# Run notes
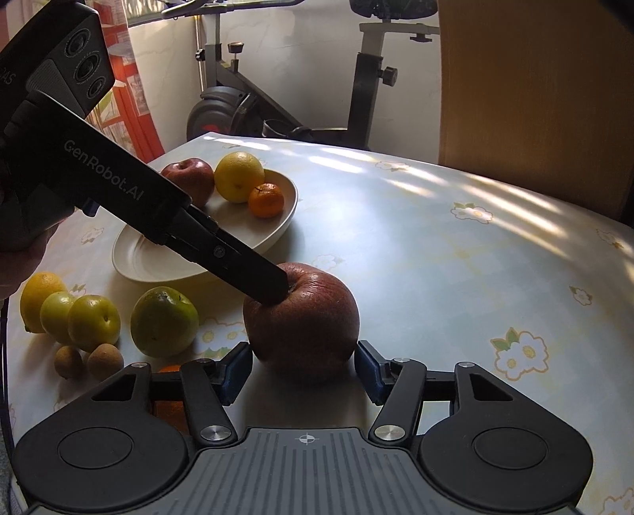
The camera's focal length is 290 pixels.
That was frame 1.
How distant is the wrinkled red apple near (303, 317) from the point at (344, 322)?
0.8 inches.
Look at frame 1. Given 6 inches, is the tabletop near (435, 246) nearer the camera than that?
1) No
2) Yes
1
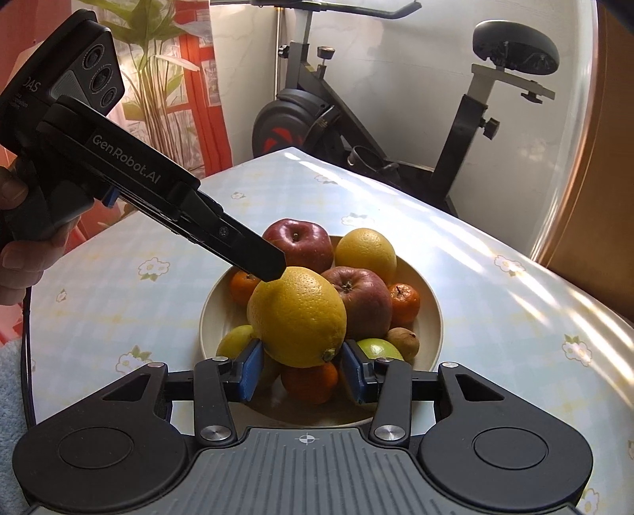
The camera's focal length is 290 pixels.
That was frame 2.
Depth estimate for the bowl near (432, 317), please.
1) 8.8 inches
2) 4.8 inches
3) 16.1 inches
1
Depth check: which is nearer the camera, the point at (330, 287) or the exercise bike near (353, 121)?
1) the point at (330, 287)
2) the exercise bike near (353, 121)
1
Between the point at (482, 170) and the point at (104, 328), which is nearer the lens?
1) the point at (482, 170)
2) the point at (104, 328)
2
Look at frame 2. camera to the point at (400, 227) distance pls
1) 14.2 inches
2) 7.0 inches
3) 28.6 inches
1
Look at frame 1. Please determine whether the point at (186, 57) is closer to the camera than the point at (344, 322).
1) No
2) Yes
1
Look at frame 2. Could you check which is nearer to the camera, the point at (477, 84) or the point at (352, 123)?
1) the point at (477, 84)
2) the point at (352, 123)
1
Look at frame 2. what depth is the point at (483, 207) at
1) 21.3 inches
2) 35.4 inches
2
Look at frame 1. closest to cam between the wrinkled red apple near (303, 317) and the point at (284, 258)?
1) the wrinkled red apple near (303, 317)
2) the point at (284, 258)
1
